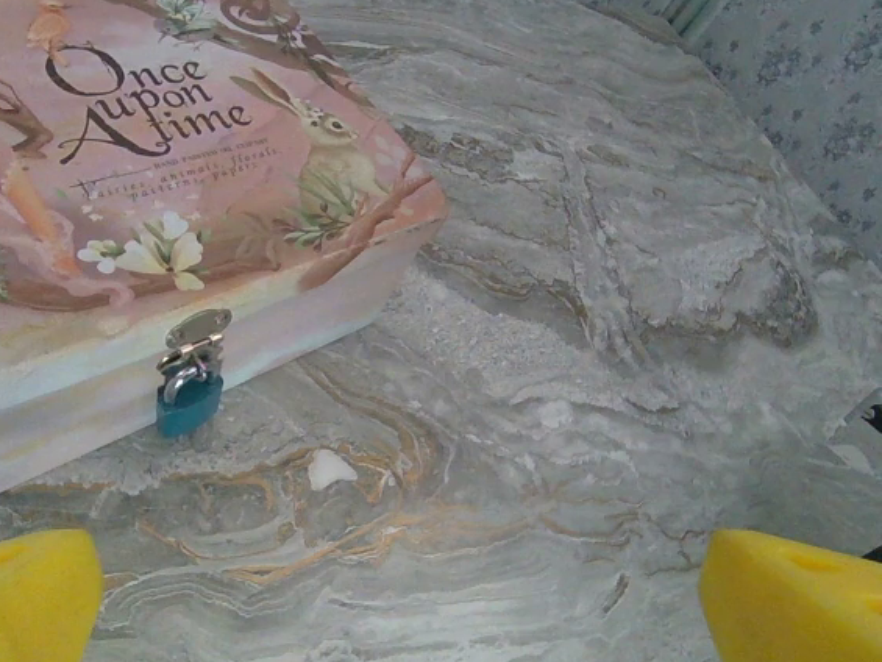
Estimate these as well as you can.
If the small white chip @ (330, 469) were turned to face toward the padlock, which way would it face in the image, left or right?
left

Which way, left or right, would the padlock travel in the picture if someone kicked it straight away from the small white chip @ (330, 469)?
left

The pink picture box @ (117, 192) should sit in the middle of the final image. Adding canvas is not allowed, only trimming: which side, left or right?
right

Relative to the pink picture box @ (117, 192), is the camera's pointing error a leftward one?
no

